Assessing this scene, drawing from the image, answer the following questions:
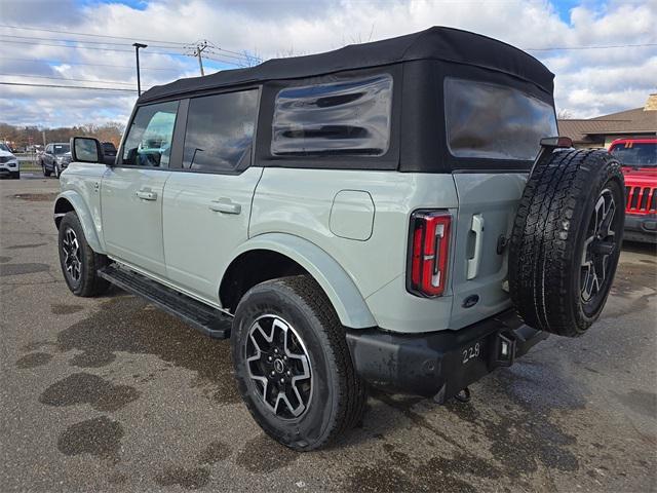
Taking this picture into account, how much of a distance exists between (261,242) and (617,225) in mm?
1999

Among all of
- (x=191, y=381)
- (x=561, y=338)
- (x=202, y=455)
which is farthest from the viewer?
(x=561, y=338)

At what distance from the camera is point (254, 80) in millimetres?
2738

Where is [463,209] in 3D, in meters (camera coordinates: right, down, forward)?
(0.59, -0.16, 1.99)

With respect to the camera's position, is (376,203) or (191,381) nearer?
(376,203)

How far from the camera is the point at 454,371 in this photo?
2.07 m

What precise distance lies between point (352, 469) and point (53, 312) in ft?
11.5

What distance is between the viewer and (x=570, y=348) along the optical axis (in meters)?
3.91

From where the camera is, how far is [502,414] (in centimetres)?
288

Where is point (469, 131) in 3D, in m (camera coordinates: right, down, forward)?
(0.69, -0.56, 2.24)

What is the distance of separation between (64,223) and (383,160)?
162 inches

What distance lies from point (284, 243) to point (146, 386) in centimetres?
156

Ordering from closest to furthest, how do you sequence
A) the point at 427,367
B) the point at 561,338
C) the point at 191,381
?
the point at 427,367 → the point at 191,381 → the point at 561,338

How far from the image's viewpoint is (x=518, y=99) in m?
2.63

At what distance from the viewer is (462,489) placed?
7.25 ft

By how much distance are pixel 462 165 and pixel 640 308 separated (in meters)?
4.18

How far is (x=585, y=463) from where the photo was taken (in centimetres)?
243

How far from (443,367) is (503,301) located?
0.63 m

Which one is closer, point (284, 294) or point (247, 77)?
point (284, 294)

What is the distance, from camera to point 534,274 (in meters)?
2.13

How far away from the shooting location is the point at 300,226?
2.32 metres

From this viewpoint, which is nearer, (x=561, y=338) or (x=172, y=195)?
(x=172, y=195)

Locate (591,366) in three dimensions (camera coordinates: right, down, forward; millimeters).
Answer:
(2082, 946, 3625)
